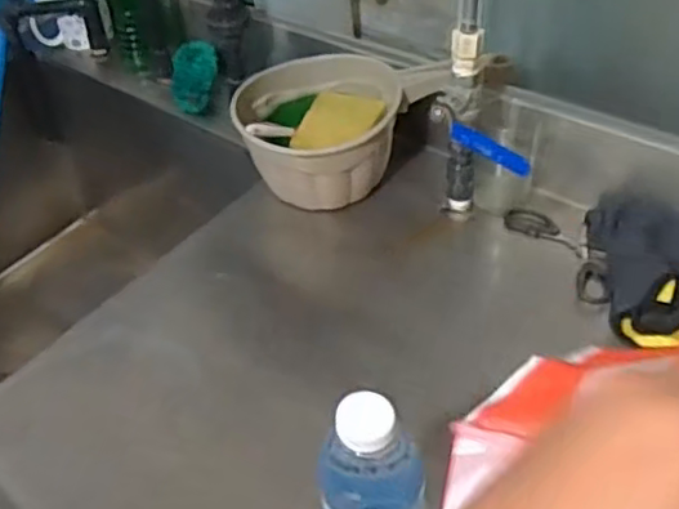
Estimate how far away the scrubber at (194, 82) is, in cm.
104.5
